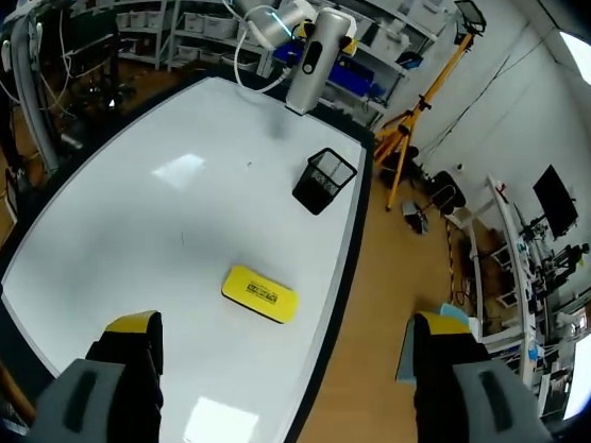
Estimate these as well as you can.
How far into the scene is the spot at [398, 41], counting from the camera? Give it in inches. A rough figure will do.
I'd estimate 45 inches.

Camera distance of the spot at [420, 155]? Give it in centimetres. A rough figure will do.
The spot at [420, 155] sits about 231 centimetres away.

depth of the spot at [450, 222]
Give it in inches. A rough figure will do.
Somewhere near 85 inches.

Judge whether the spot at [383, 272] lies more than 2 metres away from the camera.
Nope.

